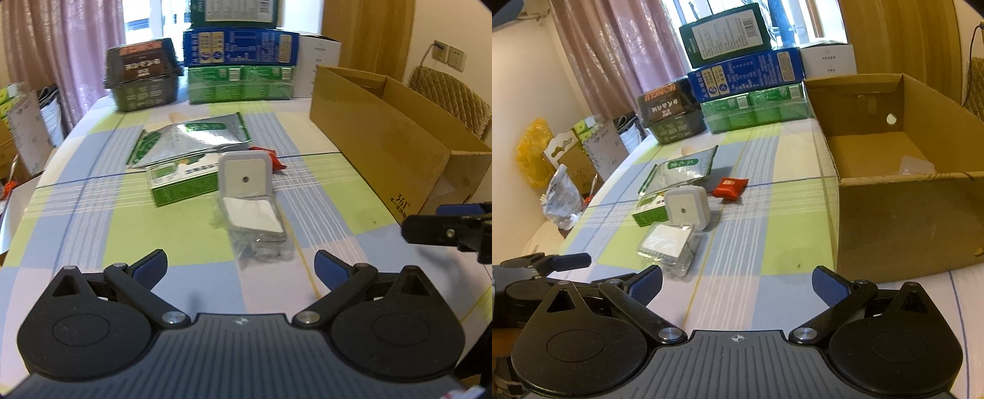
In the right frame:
| the sachet at (x=729, y=187)-the packet at (x=668, y=245) closer to camera | The packet |
| measured distance the packet at (x=668, y=245) to the carton at (x=907, y=221) | 0.258 m |
| the carton at (x=907, y=221) depth from viewpoint | 0.135 m |
| the green box at (x=650, y=208) camera range | 0.374 m |
| the plug at (x=687, y=212) distance from viewpoint | 0.331 m |
| width of the sachet at (x=729, y=187) in scene | 0.049 m |
